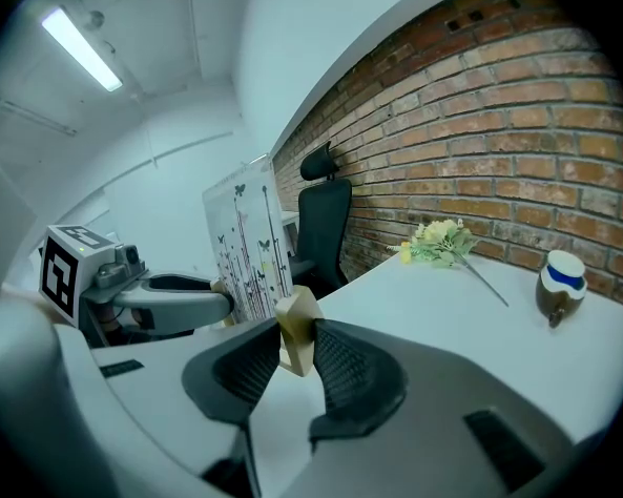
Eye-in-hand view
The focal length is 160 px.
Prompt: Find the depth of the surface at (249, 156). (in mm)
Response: 2058 millimetres or so.

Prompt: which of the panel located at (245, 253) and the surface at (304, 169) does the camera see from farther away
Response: The surface at (304, 169), I'd say.

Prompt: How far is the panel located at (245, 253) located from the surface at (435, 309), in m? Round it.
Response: They're about 0.32 metres apart.

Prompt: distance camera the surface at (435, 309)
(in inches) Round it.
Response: It's roughly 9 inches from the lens.

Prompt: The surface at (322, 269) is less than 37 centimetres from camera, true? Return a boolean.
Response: false

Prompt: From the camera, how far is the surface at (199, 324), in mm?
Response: It's roughly 102 millimetres from the lens.

